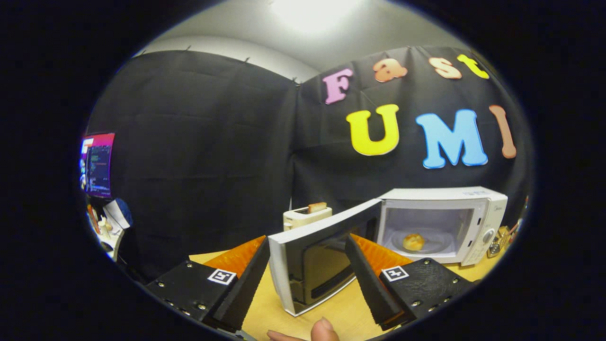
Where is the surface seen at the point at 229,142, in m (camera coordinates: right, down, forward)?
(-0.451, -0.225, 0.803)

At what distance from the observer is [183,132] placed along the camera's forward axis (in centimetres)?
62.2

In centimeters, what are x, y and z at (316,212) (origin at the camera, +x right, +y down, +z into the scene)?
(3.2, 15.0, 55.4)

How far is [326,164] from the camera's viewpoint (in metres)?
0.919

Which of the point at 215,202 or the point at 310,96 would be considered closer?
the point at 215,202

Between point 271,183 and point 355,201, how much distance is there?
0.528 metres

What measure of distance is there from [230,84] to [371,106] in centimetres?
91.6

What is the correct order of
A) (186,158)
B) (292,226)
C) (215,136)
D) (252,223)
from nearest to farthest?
(292,226), (186,158), (215,136), (252,223)

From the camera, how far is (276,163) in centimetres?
99.3

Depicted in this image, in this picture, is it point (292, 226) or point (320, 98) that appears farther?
point (320, 98)

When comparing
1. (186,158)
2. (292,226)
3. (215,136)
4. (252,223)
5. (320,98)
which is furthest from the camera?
(320,98)

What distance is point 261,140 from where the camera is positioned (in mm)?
933

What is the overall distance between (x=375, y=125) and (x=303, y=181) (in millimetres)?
598

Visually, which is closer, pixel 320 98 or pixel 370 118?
pixel 370 118

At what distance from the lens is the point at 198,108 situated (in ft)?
2.171

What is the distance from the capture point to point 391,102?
2.119 ft

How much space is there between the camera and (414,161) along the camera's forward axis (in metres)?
0.580

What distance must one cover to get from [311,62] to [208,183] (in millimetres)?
2495

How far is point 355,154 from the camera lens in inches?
31.23

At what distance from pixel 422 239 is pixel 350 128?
729 mm

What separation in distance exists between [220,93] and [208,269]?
107.2 centimetres

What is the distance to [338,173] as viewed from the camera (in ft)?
2.832

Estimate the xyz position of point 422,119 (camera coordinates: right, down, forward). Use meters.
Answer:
(0.540, -0.308, 0.533)
